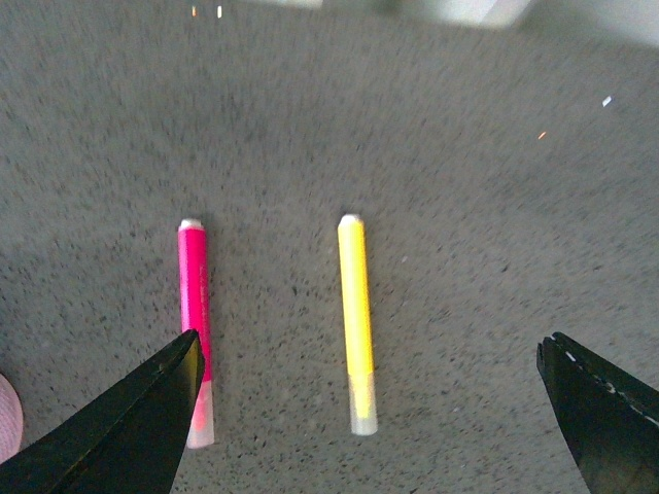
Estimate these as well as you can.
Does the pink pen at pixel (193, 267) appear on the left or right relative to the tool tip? Left
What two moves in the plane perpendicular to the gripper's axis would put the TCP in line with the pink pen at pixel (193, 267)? 8.9 centimetres to the left, then 5.8 centimetres down
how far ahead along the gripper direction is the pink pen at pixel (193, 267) 12.8 centimetres
